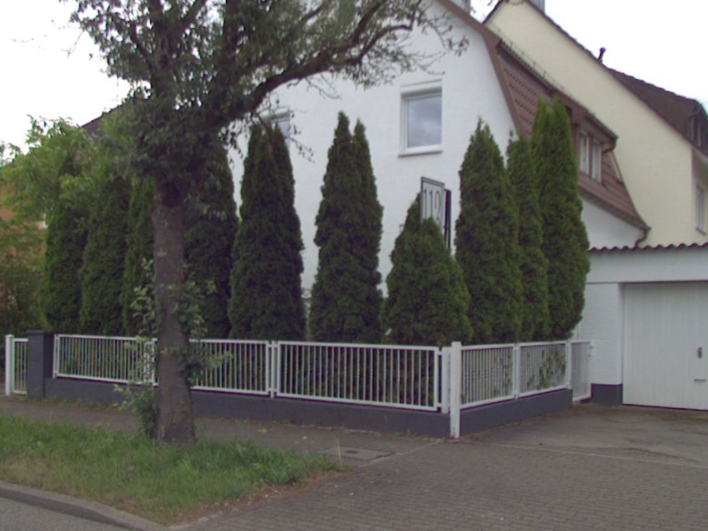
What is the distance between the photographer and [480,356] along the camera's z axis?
10.5 metres

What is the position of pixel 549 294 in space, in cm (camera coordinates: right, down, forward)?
(290, 43, 1238)

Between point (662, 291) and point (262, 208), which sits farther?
point (662, 291)

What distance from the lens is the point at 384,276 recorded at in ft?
36.3

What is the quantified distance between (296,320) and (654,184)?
16219mm

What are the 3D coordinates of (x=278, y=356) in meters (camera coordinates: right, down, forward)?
(-1.08, 1.24, 11.08)

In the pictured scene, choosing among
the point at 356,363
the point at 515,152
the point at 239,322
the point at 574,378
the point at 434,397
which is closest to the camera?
the point at 434,397

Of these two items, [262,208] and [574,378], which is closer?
[262,208]

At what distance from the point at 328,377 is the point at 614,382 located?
607 centimetres

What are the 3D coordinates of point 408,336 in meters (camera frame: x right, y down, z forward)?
(0.65, 0.86, 10.00)

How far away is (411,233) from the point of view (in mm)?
10058

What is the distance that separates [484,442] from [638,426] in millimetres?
3394

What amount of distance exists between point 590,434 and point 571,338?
3202 millimetres

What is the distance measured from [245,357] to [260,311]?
2.48 feet

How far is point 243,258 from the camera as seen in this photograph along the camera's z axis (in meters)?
11.5

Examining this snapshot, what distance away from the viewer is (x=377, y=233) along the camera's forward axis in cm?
1094

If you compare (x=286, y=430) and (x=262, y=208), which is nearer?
(x=286, y=430)

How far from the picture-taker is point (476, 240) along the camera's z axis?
11107 millimetres

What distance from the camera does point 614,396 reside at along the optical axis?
14325mm

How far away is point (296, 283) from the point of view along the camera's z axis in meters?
11.8

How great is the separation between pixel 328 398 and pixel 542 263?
13.0 ft

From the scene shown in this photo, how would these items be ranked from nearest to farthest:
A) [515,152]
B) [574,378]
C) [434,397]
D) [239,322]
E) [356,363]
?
1. [434,397]
2. [356,363]
3. [239,322]
4. [515,152]
5. [574,378]

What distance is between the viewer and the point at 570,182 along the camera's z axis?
1292 cm
